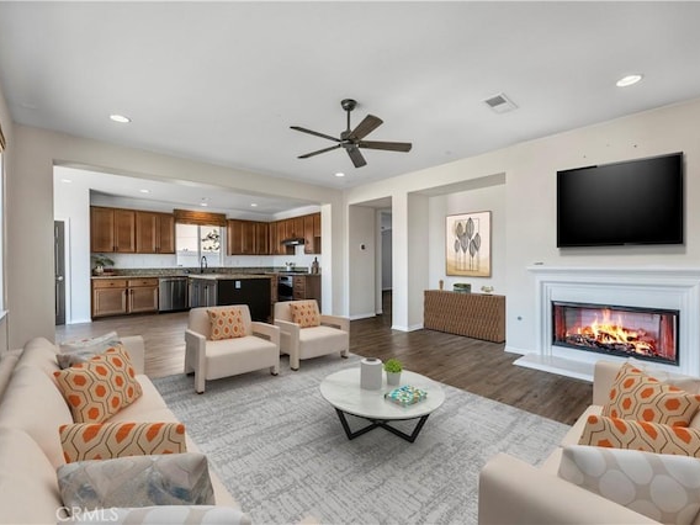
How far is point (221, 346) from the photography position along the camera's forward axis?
11.0 feet

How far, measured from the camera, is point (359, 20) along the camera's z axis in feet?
6.75

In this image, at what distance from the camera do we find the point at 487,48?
92.1 inches

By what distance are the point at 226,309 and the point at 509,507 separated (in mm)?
3247

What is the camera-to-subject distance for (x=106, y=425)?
1.18m

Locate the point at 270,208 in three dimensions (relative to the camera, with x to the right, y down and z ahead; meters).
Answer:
(-2.07, -1.39, 8.82)

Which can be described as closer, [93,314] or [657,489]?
[657,489]

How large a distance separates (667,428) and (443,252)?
5.09 m

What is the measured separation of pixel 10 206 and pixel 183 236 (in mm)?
5213

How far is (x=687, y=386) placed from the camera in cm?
167

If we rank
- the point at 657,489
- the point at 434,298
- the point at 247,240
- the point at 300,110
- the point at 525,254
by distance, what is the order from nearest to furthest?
the point at 657,489
the point at 300,110
the point at 525,254
the point at 434,298
the point at 247,240

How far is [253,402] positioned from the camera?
2961 mm

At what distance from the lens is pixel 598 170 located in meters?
3.68

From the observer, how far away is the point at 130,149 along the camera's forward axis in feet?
14.0

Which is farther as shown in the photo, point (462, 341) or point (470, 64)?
point (462, 341)

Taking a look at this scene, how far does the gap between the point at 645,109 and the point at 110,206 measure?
901 centimetres

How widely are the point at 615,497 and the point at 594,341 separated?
350 centimetres

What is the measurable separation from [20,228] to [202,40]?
306 cm

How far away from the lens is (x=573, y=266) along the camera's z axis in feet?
12.6

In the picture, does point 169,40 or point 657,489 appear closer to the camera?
point 657,489

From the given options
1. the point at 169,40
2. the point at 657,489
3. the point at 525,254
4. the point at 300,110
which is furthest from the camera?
the point at 525,254

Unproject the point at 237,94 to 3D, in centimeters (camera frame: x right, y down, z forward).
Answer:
(-98, -146, 296)

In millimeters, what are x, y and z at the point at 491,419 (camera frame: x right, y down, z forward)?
(1101, 1227, 2648)
